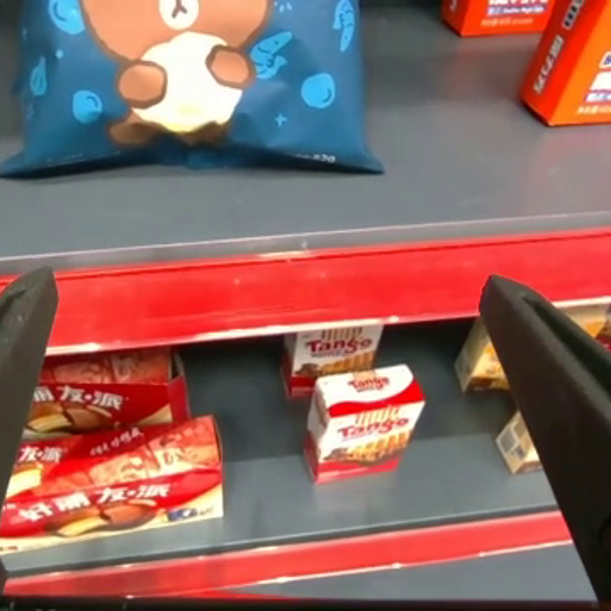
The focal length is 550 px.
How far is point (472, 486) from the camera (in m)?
0.62
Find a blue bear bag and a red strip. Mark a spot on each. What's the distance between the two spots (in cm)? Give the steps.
Blue bear bag: at (199, 84), depth ≈ 27.6 cm
Red strip: at (392, 550), depth ≈ 59.5 cm
Offset across the image ≈ 42.2 cm
Depth offset = 59.5 - 27.6 = 31.9 cm
Total distance = √(offset across the image² + depth offset²) = √(42.2² + 31.9²) = 52.9 cm
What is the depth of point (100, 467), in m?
0.52
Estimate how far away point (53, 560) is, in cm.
56.3
